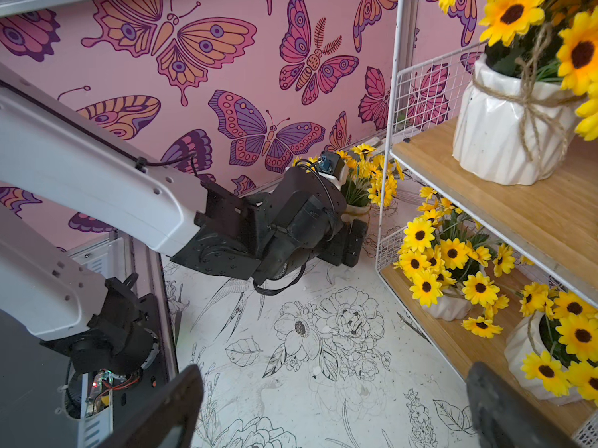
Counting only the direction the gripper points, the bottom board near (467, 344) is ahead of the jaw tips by 0.213 meters.
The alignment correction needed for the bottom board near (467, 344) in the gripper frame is 0.188 meters right and 0.224 meters down.
